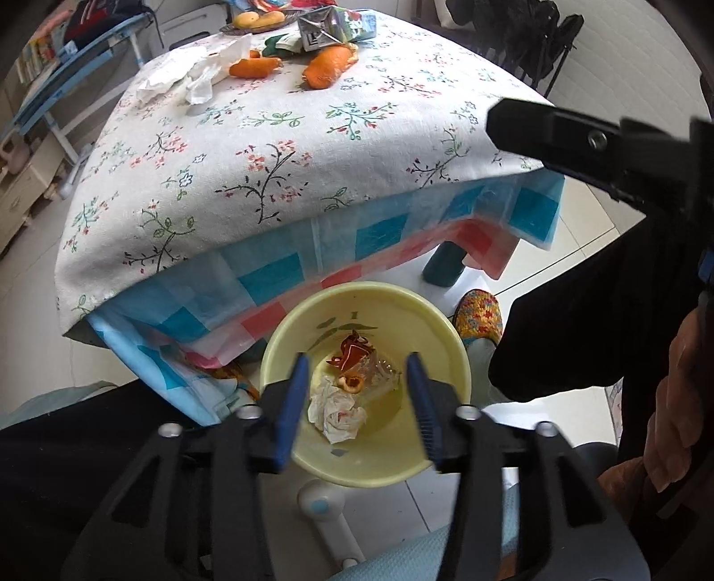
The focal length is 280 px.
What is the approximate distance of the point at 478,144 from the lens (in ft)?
0.57

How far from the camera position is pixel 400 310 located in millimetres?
318

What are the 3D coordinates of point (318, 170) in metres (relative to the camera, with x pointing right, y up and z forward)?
(-0.021, 0.068, 0.147)

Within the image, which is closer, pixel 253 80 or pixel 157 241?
pixel 157 241

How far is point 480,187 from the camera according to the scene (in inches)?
10.51

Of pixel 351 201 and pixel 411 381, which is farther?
pixel 351 201

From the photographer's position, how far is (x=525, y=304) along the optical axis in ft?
1.12

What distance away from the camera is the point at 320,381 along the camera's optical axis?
0.44 meters

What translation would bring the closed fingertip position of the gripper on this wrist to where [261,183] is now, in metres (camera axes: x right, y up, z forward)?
(-0.052, 0.094, 0.009)

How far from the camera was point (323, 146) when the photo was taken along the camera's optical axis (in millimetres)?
141

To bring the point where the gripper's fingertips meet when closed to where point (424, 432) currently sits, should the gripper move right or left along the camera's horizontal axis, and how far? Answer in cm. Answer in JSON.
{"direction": "right", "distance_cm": 2.2}

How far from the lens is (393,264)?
38.9 centimetres

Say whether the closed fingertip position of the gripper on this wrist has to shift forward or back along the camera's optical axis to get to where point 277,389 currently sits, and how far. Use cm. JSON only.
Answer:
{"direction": "back", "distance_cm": 3.8}

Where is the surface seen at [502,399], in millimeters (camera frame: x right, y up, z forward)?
(231, -171, 363)

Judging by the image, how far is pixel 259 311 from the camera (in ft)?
1.01

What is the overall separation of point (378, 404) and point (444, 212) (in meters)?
0.30

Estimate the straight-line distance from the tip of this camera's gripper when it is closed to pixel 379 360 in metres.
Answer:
0.32

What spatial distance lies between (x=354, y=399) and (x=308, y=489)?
0.19 meters

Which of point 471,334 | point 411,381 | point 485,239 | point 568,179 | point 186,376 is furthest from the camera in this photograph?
point 568,179

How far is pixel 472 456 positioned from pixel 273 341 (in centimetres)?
23.5

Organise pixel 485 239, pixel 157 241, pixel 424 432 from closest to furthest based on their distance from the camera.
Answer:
pixel 424 432 → pixel 157 241 → pixel 485 239

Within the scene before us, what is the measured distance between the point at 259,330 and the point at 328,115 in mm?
269

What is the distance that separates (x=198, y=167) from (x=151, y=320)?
13.4cm

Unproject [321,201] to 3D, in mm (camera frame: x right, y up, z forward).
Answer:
(-20, 54, 163)

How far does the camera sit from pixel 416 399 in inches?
3.60
